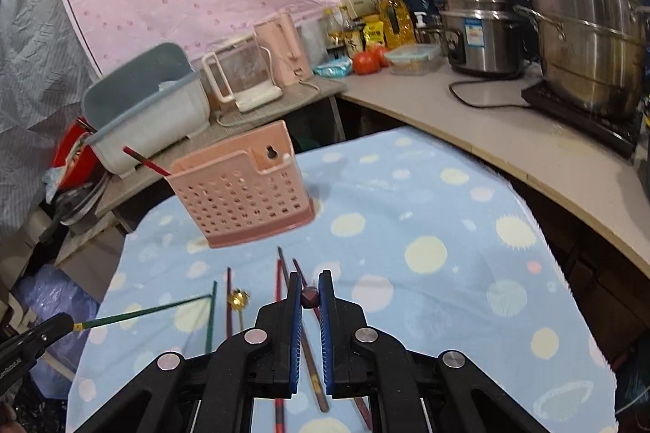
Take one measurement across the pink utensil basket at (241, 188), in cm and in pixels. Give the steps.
Actual size ≈ 16.0 cm
Edges: (221, 141), (256, 239)
Size in pixels = √((256 − 221)² + (239 − 141)²) = 104 px
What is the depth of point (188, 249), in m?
0.459
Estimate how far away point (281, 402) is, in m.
0.227
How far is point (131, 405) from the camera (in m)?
0.042
